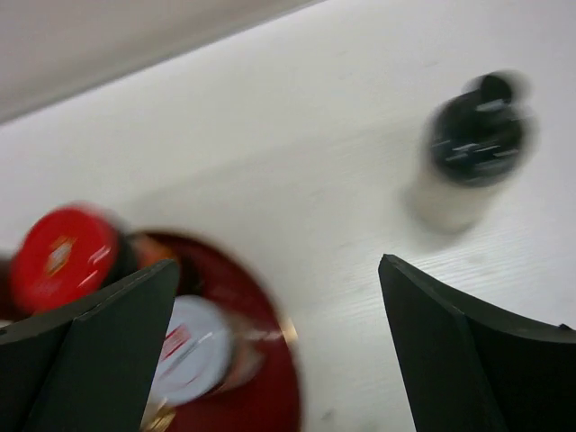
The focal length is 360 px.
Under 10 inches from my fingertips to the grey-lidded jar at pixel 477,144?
yes
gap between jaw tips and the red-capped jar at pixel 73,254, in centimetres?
13.9 centimetres
